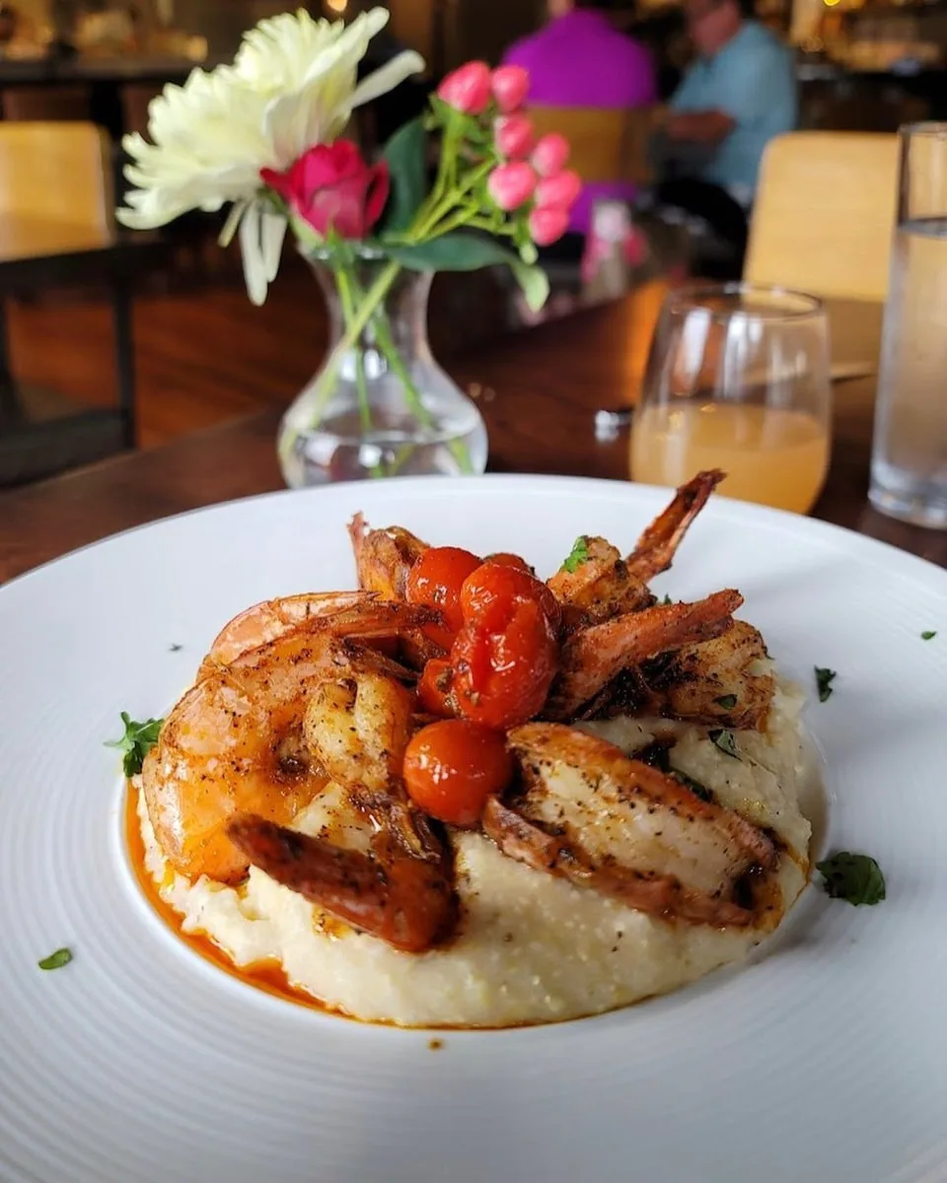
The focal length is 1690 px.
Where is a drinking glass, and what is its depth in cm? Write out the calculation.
Position in the image: (738, 392)
Edges: (733, 284), (742, 499)
Size in pixels = √((742 - 733)² + (499 - 284)²) = 215 px
Physical size ≈ 8.5 cm
Depth = focal length × physical size / size in pixels = 1690 × 8.5 / 215 = 66.8 cm
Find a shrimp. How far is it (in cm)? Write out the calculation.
Position in the image: (625, 829)
Edges: (523, 782), (744, 883)
Size in pixels = √((744 - 523)² + (883 - 782)²) = 243 px
Physical size ≈ 6.6 cm
Depth = focal length × physical size / size in pixels = 1690 × 6.6 / 243 = 45.9 cm
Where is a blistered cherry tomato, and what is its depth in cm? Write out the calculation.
Position in the image: (504, 666)
Edges: (477, 722), (535, 599)
Size in pixels = √((535 - 477)² + (722 - 599)²) = 136 px
Physical size ≈ 3.7 cm
Depth = focal length × physical size / size in pixels = 1690 × 3.7 / 136 = 46.0 cm
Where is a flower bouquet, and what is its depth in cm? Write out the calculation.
Position in the image: (360, 221)
Edges: (264, 23), (477, 469)
Size in pixels = √((477 - 264)² + (469 - 23)²) = 494 px
Physical size ≈ 18.8 cm
Depth = focal length × physical size / size in pixels = 1690 × 18.8 / 494 = 64.3 cm
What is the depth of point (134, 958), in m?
0.452
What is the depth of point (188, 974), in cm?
45.0
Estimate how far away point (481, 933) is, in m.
0.457
